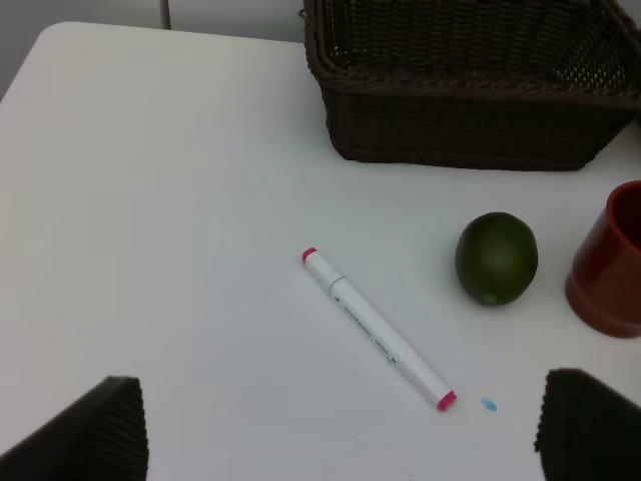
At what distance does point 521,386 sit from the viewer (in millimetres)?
441

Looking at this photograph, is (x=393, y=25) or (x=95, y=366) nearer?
(x=95, y=366)

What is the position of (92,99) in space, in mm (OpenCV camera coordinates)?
(-214, -130, 579)

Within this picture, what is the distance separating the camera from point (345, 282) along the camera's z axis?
465 mm

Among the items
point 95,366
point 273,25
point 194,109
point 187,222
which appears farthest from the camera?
point 273,25

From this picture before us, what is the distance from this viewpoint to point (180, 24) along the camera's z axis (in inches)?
26.80

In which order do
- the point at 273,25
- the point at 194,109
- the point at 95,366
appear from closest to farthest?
the point at 95,366, the point at 194,109, the point at 273,25

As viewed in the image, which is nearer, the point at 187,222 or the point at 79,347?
the point at 79,347

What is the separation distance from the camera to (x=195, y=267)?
1.551 feet

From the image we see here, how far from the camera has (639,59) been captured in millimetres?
529

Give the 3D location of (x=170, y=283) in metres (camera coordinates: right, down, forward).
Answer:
(-0.112, 0.035, 0.461)

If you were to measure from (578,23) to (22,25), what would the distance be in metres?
0.581

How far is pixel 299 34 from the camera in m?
0.693

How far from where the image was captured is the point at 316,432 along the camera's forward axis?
401 mm

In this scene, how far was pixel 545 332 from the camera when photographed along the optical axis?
0.472 meters

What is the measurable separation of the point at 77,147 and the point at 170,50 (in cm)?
16.6

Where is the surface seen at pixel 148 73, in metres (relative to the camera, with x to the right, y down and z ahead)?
(-0.171, -0.164, 0.614)

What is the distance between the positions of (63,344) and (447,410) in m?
0.266

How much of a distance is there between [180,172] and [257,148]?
0.249ft

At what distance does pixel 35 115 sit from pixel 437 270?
382mm

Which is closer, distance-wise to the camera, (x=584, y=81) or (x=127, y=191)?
(x=127, y=191)

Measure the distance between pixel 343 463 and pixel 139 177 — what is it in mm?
291

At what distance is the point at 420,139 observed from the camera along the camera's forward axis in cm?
53.1
